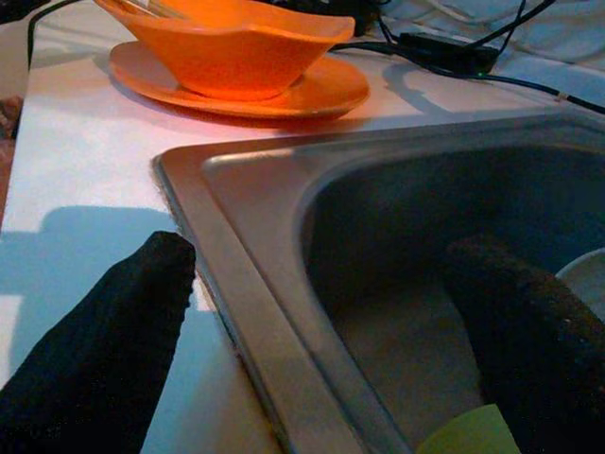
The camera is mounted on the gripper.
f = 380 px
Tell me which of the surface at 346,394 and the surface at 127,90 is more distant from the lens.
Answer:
surface at 127,90
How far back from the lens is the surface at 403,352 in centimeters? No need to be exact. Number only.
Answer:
34
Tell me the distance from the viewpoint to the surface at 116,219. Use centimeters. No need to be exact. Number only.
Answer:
17
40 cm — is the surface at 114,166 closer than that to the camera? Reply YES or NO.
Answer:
YES.
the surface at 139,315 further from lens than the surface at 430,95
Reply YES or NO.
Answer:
NO.
